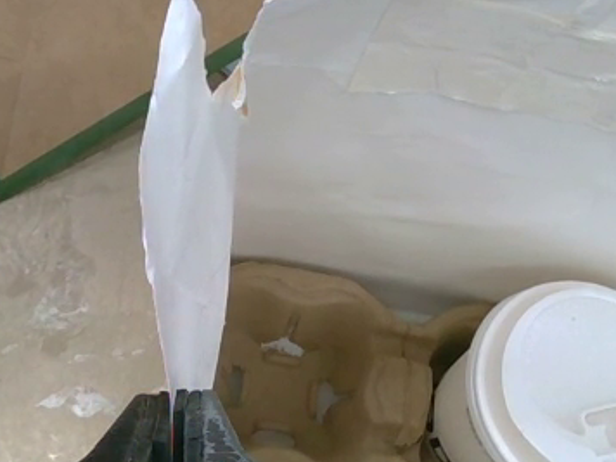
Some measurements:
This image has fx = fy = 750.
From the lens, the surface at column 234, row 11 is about 39.7 cm away.
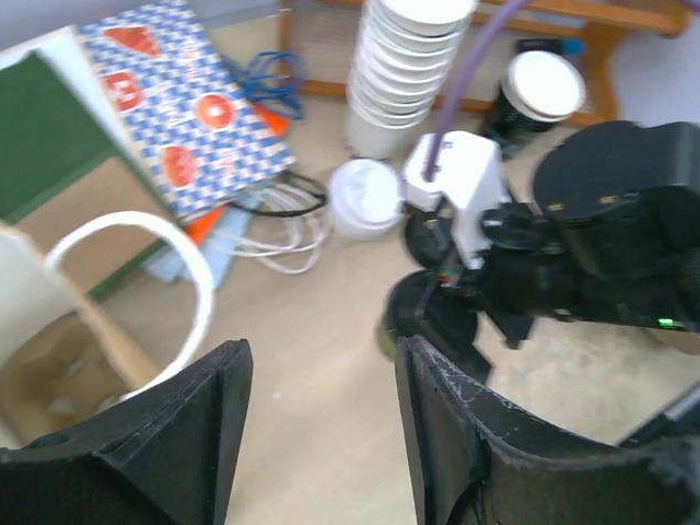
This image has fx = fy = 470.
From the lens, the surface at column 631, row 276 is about 22.0 cm away.
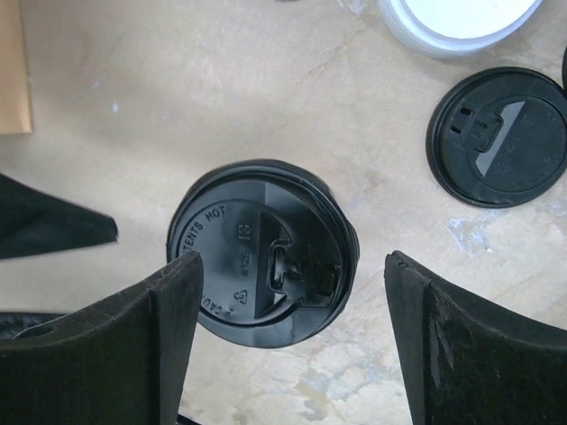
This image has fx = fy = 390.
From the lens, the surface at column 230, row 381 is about 32.7 cm away.
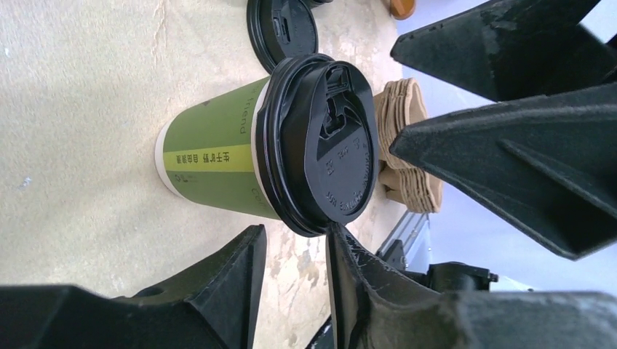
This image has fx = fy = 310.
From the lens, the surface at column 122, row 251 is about 17.8 cm away.
